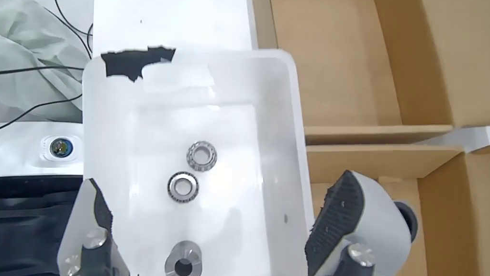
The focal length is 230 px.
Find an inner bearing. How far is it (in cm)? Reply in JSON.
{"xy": [183, 186], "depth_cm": 28.9}
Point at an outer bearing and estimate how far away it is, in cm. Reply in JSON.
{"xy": [202, 155], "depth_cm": 29.2}
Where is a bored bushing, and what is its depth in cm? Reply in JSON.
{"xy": [183, 267], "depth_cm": 23.0}
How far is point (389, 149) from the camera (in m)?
0.238
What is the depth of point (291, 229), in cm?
23.1
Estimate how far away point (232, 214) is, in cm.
28.8
